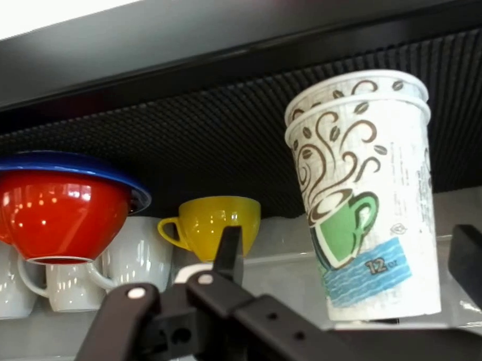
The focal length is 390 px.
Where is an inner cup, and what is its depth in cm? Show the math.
Location: (353, 90)
Edges: (288, 104), (421, 81)
Size in pixels = √((421 − 288)² + (104 − 81)²) = 135 px
True size ≈ 7.4 cm
Depth = focal length × true size / size in pixels = 390 × 7.4 / 135 = 21.4 cm
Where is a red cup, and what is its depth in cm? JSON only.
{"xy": [62, 217], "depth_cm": 26.8}
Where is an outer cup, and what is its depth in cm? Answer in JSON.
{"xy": [404, 201], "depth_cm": 19.7}
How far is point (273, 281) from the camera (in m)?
0.485
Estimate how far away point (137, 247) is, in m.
0.455
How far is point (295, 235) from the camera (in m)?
0.490
